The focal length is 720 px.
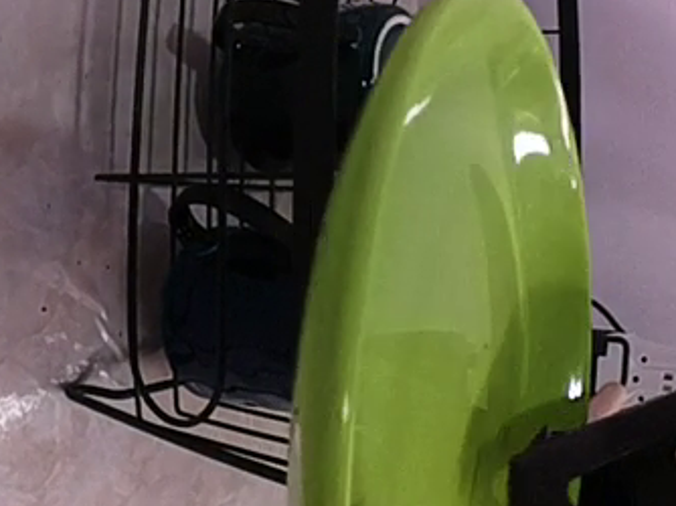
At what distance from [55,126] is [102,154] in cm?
3.0

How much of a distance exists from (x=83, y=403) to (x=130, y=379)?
0.112ft

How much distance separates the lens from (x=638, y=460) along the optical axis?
0.197 metres

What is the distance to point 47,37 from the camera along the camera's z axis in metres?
0.293

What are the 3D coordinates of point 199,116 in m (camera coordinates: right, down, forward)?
(-0.075, -0.074, 0.378)

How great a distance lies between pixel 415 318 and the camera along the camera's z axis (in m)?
0.139

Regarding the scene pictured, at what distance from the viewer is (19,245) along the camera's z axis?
0.951 ft

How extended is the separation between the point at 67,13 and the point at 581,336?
258mm

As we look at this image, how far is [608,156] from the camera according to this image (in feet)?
2.385

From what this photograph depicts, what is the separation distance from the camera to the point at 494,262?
165 millimetres

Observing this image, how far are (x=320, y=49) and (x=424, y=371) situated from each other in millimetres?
113

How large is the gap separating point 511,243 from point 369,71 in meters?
0.184

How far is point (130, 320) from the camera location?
1.118ft

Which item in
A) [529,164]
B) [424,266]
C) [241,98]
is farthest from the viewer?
[241,98]

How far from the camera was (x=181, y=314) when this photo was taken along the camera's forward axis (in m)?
0.339

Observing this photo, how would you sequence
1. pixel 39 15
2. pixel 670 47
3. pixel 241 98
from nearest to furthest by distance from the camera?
pixel 39 15 → pixel 241 98 → pixel 670 47

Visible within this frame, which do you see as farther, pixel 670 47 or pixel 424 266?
pixel 670 47

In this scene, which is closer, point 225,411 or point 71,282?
point 71,282

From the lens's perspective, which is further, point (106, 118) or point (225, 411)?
point (225, 411)

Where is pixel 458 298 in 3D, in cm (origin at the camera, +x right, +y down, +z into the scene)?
(2.6, 1.0, 15.3)

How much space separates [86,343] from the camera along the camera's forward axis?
0.323 m

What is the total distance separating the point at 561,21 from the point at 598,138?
27.7 centimetres

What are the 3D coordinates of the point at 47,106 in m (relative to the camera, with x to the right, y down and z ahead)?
(-0.129, -0.064, 0.296)
